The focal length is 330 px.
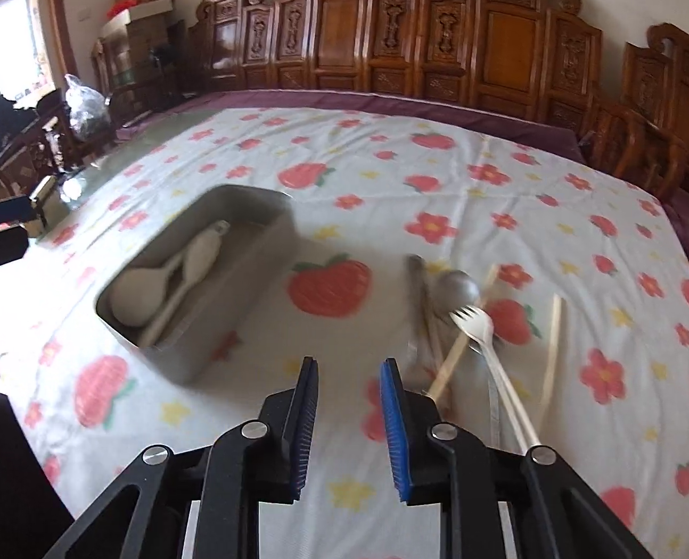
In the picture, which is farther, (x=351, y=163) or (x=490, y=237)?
(x=351, y=163)

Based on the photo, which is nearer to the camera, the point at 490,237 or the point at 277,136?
the point at 490,237

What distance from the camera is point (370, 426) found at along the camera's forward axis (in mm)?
214

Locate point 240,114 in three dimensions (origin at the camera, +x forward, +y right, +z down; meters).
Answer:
(0.740, -0.268, -0.426)

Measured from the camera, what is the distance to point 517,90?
0.94 metres

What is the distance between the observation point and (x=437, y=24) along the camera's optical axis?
3.076ft

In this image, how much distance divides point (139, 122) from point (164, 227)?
1.50 meters

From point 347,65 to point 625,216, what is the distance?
122.9cm

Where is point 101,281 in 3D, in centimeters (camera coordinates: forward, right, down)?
(33.8, -31.3, 0.0)

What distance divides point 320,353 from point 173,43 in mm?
2267

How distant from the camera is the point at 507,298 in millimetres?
284

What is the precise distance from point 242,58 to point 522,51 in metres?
1.33

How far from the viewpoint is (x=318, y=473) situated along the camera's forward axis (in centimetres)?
19.1

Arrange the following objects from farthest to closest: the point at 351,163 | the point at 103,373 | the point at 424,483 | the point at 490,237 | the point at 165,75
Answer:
1. the point at 165,75
2. the point at 351,163
3. the point at 490,237
4. the point at 103,373
5. the point at 424,483

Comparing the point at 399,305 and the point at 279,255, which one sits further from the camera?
the point at 279,255

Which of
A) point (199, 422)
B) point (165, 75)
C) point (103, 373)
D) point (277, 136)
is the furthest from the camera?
point (165, 75)

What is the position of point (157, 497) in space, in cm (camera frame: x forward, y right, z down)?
(5.1, -4.1, 4.7)

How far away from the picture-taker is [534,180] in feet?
1.45

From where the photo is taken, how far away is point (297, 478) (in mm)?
67

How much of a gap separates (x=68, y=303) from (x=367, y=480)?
40.9 centimetres

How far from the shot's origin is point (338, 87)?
126.0cm

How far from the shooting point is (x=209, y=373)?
0.25 m

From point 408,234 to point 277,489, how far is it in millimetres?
320
